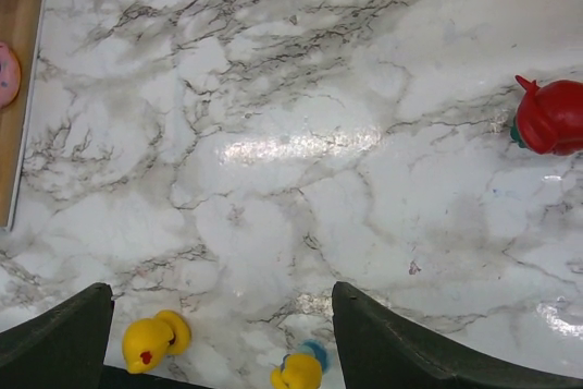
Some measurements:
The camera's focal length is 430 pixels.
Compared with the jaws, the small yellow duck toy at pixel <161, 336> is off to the left.
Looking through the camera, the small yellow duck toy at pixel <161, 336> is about 12.7 inches away.
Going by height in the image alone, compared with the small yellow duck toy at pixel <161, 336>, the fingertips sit higher.
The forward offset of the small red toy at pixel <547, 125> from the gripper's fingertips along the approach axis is 3.2 inches.
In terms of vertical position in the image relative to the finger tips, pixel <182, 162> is further up.
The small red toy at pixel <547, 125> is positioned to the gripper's right.
